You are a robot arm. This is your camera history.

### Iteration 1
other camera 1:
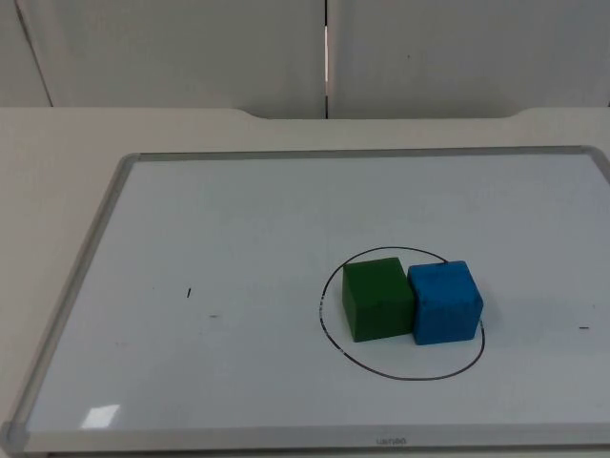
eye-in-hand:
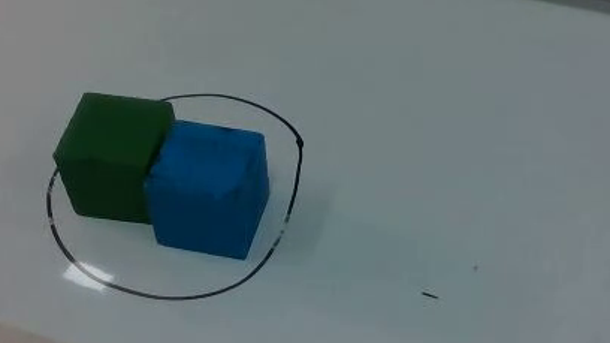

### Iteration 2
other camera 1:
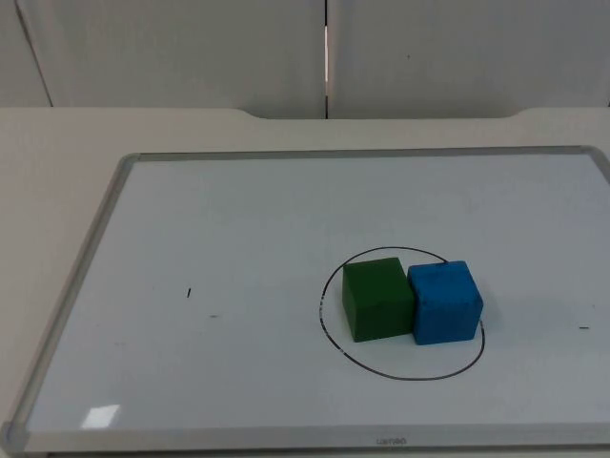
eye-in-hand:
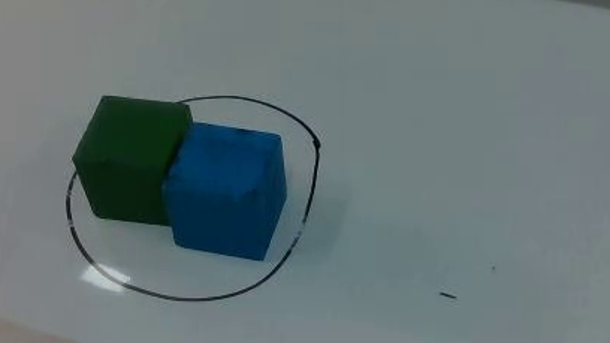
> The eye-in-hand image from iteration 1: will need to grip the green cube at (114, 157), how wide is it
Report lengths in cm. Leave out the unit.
5.2
